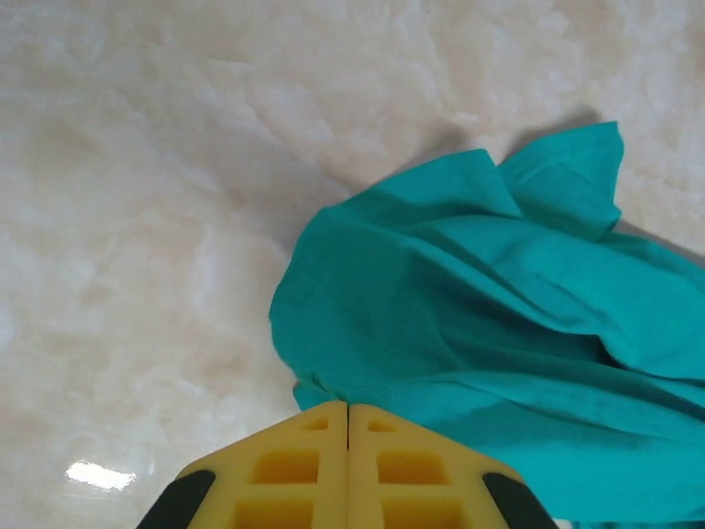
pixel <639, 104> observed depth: 272 mm
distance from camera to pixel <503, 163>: 247 mm
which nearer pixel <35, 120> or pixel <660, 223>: Pixel <35, 120>
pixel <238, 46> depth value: 216 mm
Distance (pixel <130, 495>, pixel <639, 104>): 363 mm
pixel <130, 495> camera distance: 201 mm
